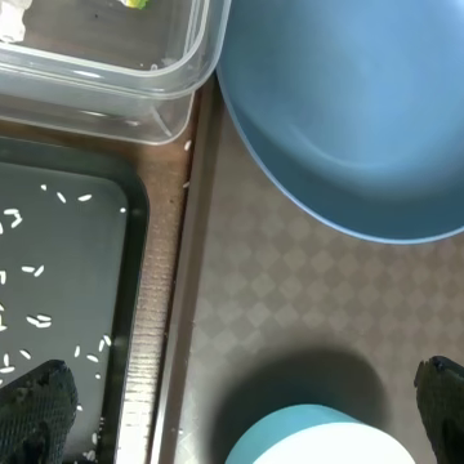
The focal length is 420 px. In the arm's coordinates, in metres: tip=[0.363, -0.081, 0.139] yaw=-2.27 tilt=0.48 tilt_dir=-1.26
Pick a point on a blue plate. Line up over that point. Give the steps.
Blue plate: pixel (392, 94)
Going straight down, the gripper lands at: (171, 278)
Gap right in the image ~ 0.136 m
Gap up in the image ~ 0.113 m
Image right, in the arm's axes = (cos(yaw), sin(yaw)) = (cos(-2.27), sin(-2.27)) = (-0.644, -0.765)
Image up, in the arm's axes = (-sin(yaw), cos(yaw)) = (0.765, -0.644)
Move = gap right * image right + gap up * image up = 0.136 * (-0.644, -0.765) + 0.113 * (0.765, -0.644) = (-0.001, -0.177) m
New position = tip + move = (0.363, -0.081) + (-0.001, -0.177) = (0.362, -0.258) m
Length of the move = sqrt((-0.001)**2 + (-0.177)**2) = 0.177 m
Lined up to begin with (within 0.02 m)? 0.177 >= 0.02, so no
